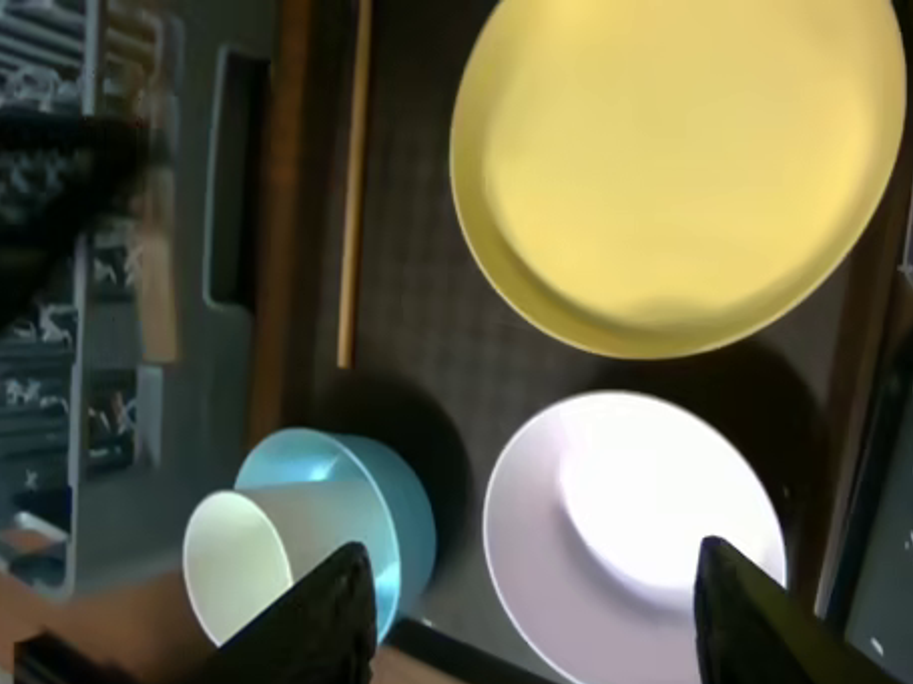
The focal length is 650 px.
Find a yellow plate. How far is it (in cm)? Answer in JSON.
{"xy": [677, 127], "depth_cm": 27.2}
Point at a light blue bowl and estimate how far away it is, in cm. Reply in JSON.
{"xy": [301, 454], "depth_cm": 33.8}
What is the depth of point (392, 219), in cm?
34.9
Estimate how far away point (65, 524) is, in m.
0.42
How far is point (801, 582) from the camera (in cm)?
25.7
